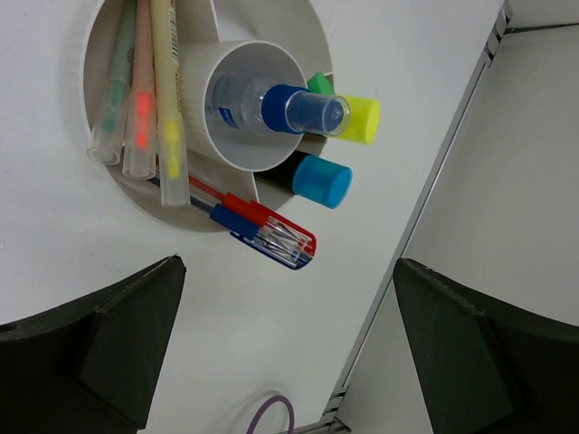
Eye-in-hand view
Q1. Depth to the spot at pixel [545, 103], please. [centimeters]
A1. 53.1

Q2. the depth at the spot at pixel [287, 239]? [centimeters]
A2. 21.4

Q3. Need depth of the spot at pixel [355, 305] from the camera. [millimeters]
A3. 505

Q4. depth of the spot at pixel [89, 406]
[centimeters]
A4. 8.2

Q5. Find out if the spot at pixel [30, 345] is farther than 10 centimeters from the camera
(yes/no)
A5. No

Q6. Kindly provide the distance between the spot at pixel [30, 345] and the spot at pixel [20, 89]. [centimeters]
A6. 20.1

